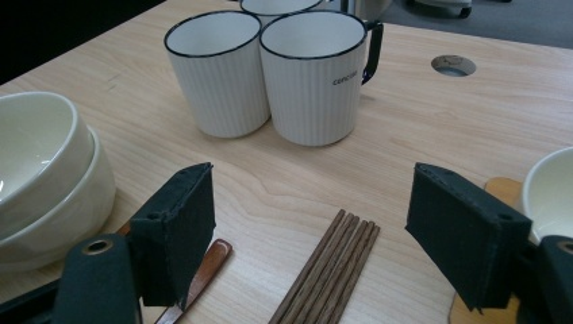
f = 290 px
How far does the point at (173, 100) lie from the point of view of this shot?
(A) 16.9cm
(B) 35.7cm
B
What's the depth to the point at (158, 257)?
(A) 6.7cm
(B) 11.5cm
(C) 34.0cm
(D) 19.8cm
A
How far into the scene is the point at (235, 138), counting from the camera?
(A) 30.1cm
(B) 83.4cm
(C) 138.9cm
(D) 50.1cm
A
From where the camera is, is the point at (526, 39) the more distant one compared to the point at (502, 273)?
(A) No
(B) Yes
B
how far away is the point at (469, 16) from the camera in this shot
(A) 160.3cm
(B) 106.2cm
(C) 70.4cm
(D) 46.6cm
A
